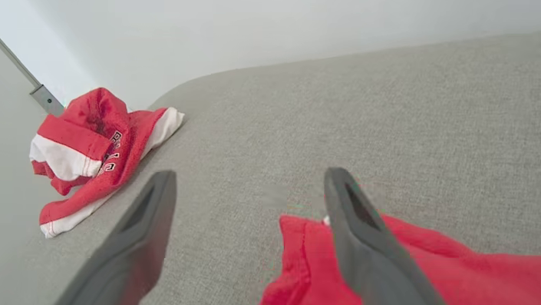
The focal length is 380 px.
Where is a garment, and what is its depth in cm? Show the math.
Pixel: (90, 144)
Endpoints: (59, 116), (122, 184)
Span in pixels = √((122 − 59)² + (184 − 116)²) = 93 px
True span ≈ 10.5 cm
Distance = focal length × true span ÷ span in pixels = 380 × 10.5 ÷ 93 = 42.9 cm
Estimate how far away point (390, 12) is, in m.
0.509
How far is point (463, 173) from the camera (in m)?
0.220
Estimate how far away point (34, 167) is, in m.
0.447
